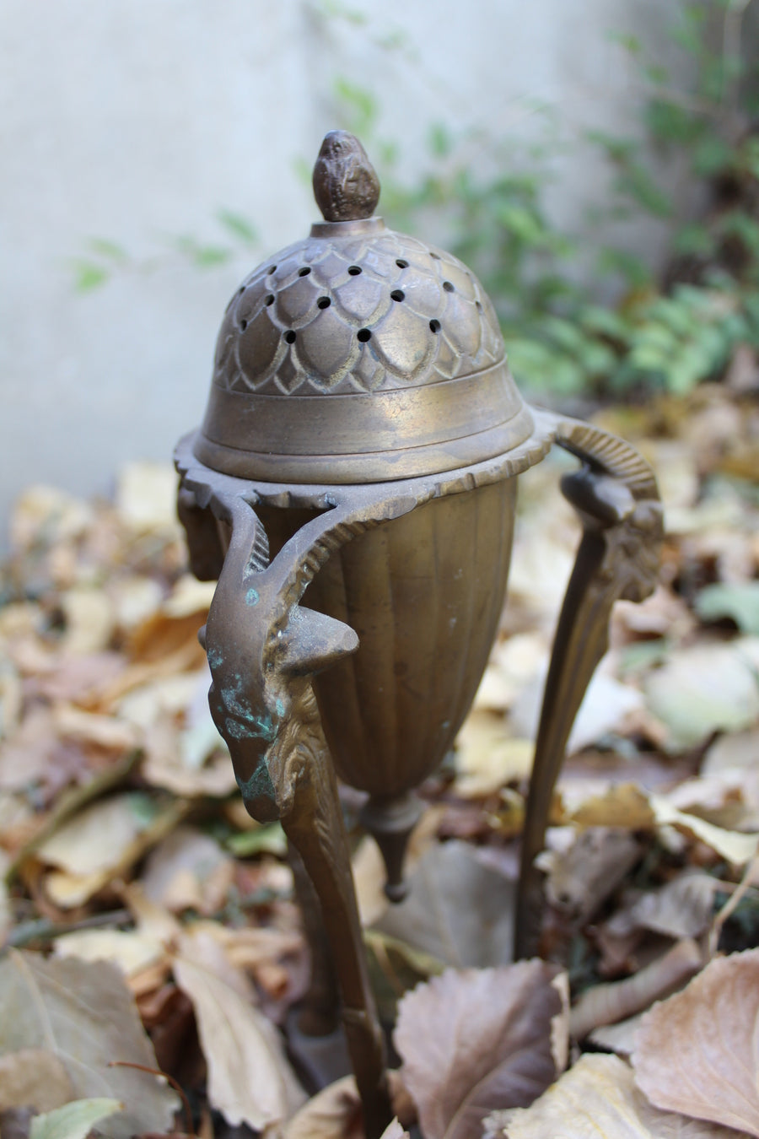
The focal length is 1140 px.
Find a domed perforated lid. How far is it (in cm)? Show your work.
Location: (358, 353)
Opposite edges: (335, 480), (362, 148)
Size in pixels = sqrt((362 - 335)**2 + (480 - 148)**2) = 333 px
Real size ~ 7.6 cm
Depth = focal length * real size / size in pixels = 1140 * 7.6 / 333 = 26.0 cm
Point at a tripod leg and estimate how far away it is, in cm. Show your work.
Location: (587, 617)
Opposite edges: (514, 953), (624, 443)
Size in pixels = sqrt((624 - 514)**2 + (953 - 443)**2) = 522 px
Real size ~ 14.5 cm
Depth = focal length * real size / size in pixels = 1140 * 14.5 / 522 = 31.7 cm
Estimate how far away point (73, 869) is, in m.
0.413
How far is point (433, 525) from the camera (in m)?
0.263
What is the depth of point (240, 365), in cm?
26.8
